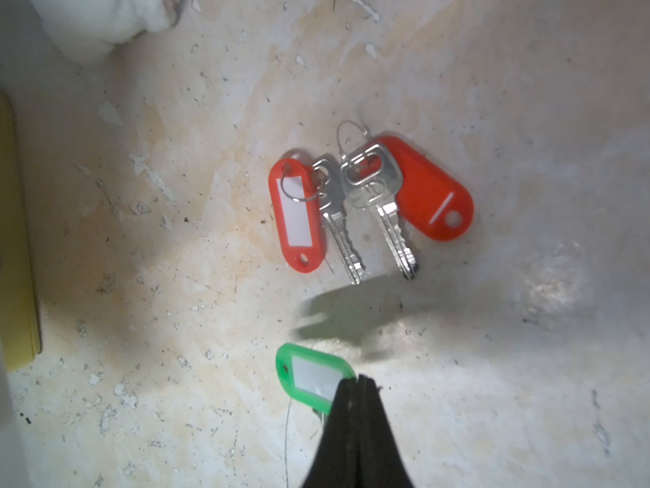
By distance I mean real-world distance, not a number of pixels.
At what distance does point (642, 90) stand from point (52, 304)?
1.142ft

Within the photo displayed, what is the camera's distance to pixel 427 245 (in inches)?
4.17

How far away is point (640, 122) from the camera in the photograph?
7.2cm

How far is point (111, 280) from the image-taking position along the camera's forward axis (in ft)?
0.633

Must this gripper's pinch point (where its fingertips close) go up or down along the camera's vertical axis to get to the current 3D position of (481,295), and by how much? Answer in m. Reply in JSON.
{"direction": "up", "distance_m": 0.030}

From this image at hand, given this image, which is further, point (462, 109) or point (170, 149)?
point (170, 149)

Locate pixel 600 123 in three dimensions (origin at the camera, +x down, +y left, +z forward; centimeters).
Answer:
(-3.5, -8.5, 7.6)

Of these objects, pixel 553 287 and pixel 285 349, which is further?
pixel 285 349

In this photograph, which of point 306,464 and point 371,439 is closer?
point 371,439

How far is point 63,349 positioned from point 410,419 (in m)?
0.269

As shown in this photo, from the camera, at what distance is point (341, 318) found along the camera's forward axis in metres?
0.129

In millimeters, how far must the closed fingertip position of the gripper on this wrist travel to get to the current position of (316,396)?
26

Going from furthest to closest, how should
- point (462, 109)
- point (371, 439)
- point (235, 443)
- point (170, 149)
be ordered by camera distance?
point (235, 443)
point (170, 149)
point (462, 109)
point (371, 439)

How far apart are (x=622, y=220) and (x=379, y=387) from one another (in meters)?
0.111

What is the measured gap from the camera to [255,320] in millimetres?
151

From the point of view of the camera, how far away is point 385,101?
3.94 inches

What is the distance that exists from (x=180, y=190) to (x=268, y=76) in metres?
0.074

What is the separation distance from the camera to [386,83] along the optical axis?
9.9 centimetres

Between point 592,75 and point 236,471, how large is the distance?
259 millimetres

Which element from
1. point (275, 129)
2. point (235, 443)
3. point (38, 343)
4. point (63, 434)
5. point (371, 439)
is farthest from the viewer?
point (63, 434)

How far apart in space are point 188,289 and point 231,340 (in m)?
0.037

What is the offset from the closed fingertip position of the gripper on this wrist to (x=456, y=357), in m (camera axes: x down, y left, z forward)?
(-0.004, -0.046, 0.016)

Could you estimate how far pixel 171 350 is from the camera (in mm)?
185

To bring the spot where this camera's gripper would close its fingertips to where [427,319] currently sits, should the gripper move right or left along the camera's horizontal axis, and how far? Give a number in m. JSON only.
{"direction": "right", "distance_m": 0.034}

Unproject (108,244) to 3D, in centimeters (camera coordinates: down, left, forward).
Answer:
(0.0, 13.5, 18.5)

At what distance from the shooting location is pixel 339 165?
113mm

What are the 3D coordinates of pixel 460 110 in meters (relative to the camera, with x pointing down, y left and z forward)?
(-0.043, -0.048, 0.091)
